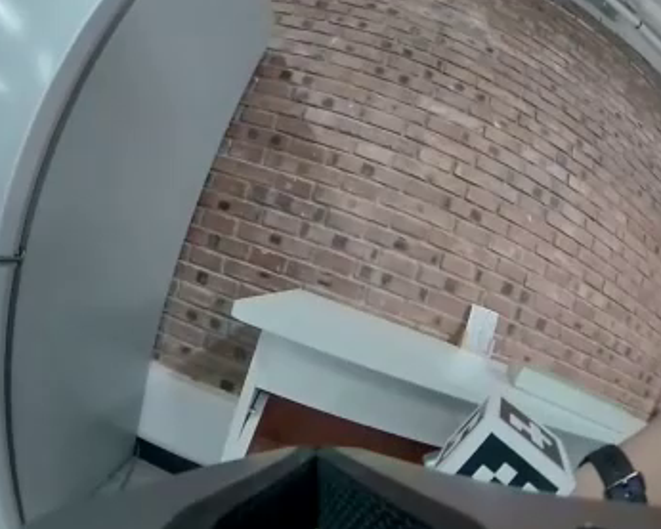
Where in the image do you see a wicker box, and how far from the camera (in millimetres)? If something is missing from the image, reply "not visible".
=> not visible
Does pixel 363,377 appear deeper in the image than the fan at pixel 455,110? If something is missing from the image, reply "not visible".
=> not visible
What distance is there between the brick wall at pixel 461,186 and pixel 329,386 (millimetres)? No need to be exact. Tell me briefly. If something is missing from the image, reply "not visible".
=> About 802 mm.
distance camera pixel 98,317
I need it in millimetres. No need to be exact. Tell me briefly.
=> About 472 mm.
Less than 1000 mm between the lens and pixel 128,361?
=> Yes.
